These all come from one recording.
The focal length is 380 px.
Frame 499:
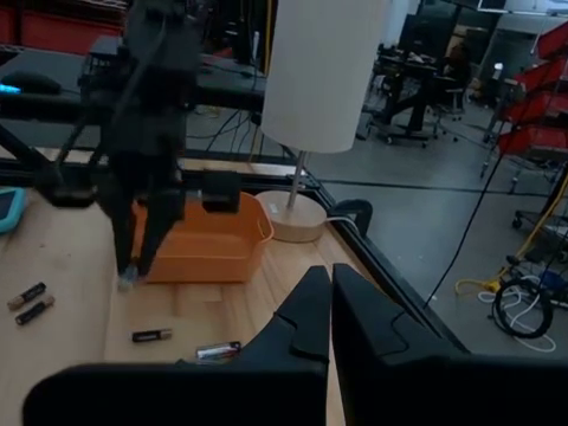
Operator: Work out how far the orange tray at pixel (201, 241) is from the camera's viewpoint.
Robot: 60.5 cm
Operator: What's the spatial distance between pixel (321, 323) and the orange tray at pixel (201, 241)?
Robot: 55.2 cm
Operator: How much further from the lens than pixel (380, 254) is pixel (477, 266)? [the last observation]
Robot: 179.9 cm
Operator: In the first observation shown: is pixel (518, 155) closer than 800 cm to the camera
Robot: Yes
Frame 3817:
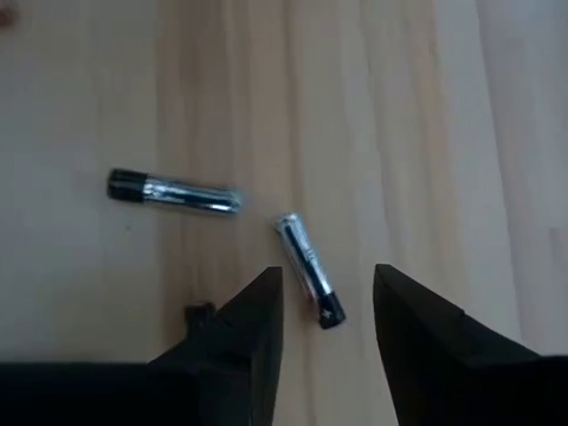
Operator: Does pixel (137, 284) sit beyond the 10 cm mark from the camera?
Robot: Yes
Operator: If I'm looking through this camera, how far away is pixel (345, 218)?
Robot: 14.9 cm
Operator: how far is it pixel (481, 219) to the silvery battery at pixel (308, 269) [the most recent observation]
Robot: 8.2 cm
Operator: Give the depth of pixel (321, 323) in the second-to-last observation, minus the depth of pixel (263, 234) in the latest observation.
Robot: -7.0 cm
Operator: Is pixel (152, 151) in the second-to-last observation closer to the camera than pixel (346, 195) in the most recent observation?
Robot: No
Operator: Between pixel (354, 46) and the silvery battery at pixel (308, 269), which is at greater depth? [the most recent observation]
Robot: Pixel (354, 46)
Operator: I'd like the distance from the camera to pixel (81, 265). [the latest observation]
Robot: 12.6 cm
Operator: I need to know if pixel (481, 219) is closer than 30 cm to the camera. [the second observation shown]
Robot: Yes
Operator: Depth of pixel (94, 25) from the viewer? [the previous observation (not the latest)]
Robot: 219.7 cm
